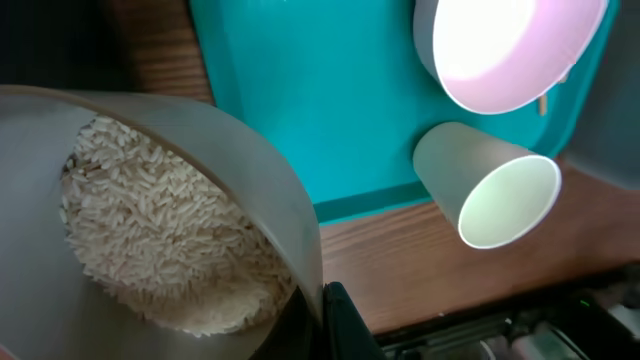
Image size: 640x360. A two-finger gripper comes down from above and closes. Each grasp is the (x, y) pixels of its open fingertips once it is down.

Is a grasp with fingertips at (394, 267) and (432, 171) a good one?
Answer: No

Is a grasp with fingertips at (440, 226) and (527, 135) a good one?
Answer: Yes

